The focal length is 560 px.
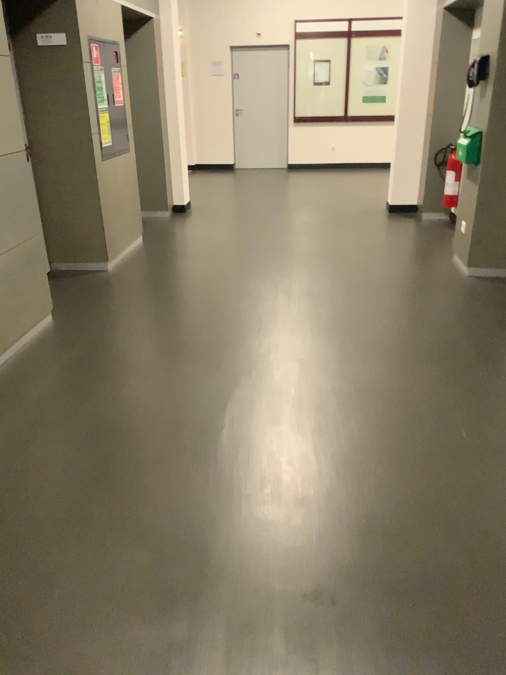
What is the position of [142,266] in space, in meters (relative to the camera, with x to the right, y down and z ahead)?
(-0.94, -0.55, 4.80)

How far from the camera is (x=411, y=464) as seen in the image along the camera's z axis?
7.49ft

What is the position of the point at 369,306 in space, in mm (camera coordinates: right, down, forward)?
(809, -168, 3861)

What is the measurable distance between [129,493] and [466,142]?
3.79 m

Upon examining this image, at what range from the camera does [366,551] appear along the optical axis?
73.0 inches

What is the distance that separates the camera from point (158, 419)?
2.62 m

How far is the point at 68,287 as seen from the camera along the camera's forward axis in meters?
4.39

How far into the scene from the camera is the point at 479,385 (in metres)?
2.86

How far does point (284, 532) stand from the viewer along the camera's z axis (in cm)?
193

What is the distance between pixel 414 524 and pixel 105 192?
3.67m

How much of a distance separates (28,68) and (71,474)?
3274 millimetres

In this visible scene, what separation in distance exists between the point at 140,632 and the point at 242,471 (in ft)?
2.53

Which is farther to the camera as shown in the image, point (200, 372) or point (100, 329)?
point (100, 329)

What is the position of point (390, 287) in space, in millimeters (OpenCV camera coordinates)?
(1040, -321, 4203)

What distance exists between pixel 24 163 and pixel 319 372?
2119 mm

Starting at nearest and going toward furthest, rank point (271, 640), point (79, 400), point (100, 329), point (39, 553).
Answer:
point (271, 640) < point (39, 553) < point (79, 400) < point (100, 329)

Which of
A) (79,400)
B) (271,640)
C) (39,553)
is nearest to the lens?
(271,640)

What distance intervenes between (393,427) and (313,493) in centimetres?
60

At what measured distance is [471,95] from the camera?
4.38 m

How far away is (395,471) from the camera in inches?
88.1

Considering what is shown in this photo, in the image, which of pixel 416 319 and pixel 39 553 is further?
pixel 416 319

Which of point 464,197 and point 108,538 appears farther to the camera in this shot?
point 464,197

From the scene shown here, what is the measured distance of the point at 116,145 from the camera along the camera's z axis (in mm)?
4848
